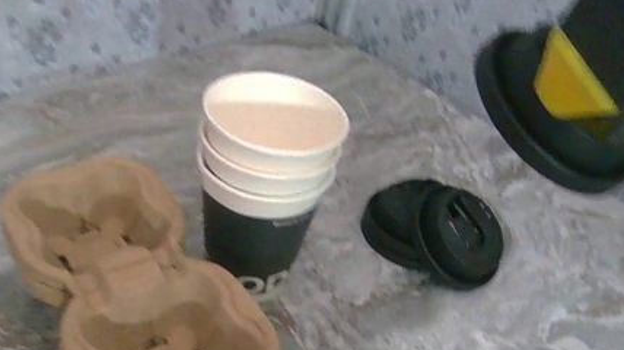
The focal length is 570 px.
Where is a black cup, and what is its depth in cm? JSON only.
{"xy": [257, 248], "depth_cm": 36.9}
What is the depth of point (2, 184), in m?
0.47
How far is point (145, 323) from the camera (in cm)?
33.6
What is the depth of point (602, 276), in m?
0.49
